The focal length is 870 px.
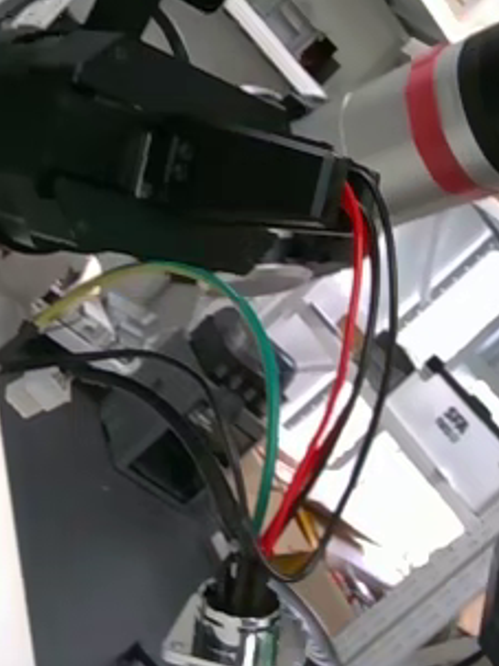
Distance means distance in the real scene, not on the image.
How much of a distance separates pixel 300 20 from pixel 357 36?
43.3 cm

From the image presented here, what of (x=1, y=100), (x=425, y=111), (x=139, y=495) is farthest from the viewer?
(x=139, y=495)

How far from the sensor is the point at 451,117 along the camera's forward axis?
19.57 inches

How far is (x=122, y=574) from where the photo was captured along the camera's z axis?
2.423 meters

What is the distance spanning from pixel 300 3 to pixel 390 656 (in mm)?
2341

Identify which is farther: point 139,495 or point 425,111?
point 139,495

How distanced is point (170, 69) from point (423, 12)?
124.08 inches

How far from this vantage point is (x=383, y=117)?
53.3cm

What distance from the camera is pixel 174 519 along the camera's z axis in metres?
2.996

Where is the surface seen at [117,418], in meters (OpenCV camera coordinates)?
(-0.500, 0.322, 3.258)

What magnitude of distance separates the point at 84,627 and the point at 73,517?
1.323 ft

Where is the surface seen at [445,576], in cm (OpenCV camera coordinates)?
(69.5, 87.1, 317.1)

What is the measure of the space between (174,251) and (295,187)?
54 mm

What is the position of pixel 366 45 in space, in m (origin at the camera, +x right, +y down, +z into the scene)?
(0.443, -1.103, 3.278)

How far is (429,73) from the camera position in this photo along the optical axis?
513 millimetres

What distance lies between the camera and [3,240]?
310mm

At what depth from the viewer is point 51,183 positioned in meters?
0.258

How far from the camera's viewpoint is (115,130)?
0.879 ft

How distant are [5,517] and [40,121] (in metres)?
0.602

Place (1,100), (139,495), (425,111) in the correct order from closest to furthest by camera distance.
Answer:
(1,100) → (425,111) → (139,495)

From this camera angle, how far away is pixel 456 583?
3161 millimetres

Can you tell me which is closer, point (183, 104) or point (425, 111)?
point (183, 104)
